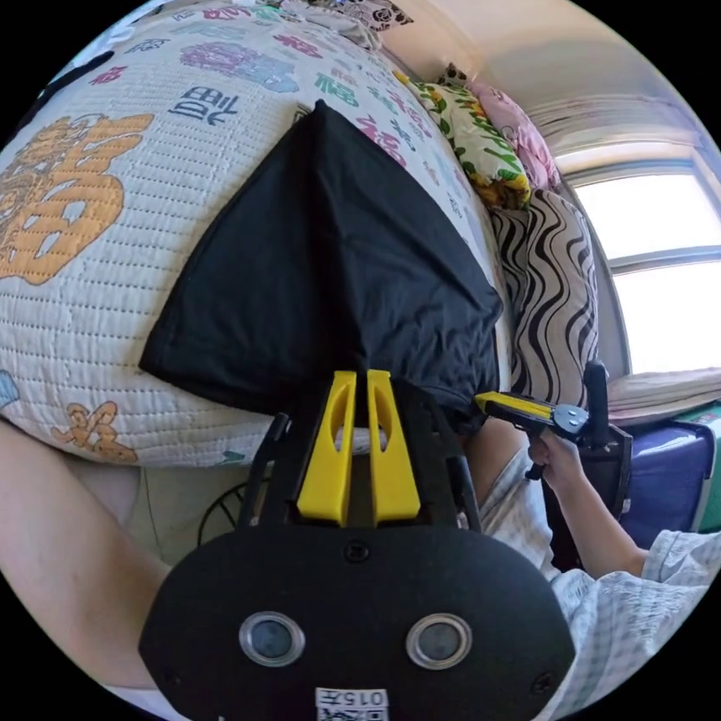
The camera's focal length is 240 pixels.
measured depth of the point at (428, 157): 15.3 inches
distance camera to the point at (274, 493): 2.4 inches
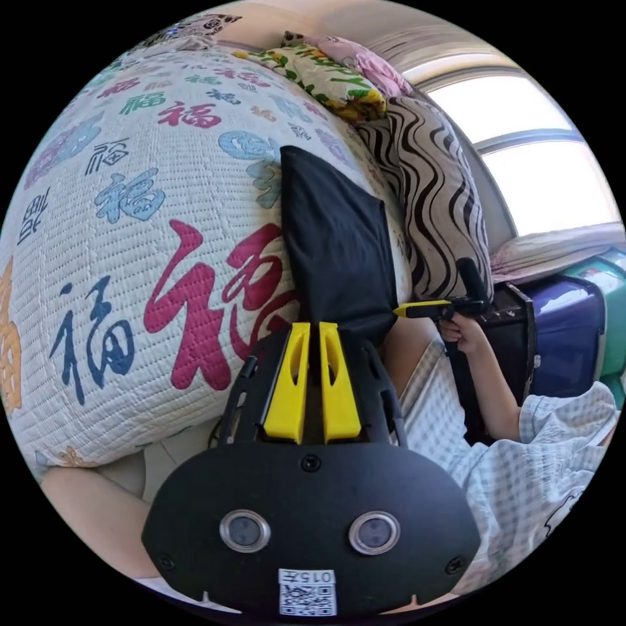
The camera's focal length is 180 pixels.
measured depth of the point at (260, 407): 2.6 inches
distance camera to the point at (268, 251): 7.4 inches
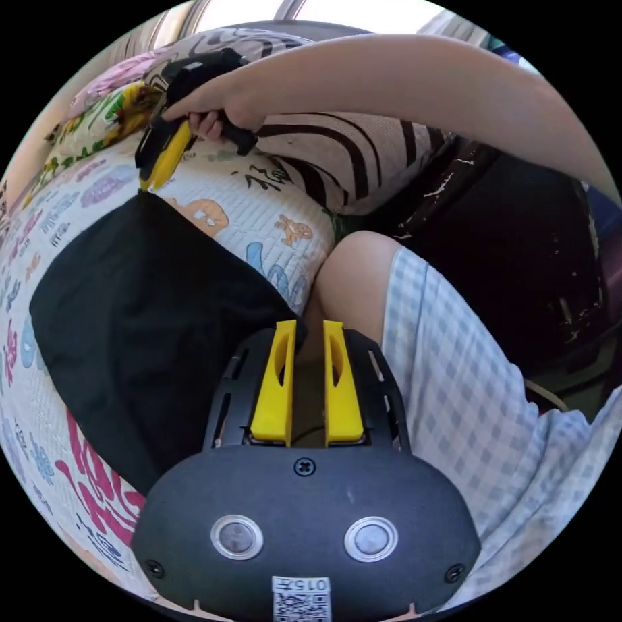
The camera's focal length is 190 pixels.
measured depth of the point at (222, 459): 1.7 inches
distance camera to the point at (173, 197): 8.6 inches
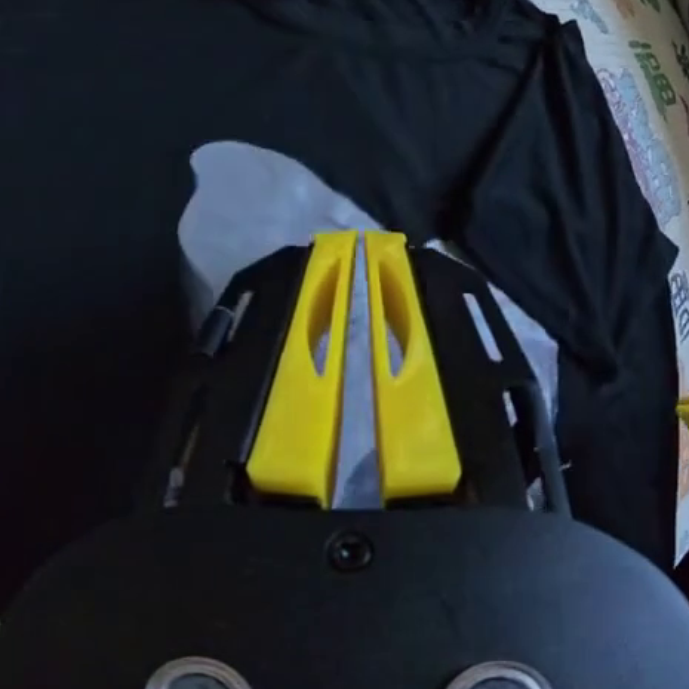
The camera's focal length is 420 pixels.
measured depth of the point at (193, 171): 6.3 inches
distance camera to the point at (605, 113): 9.2 inches
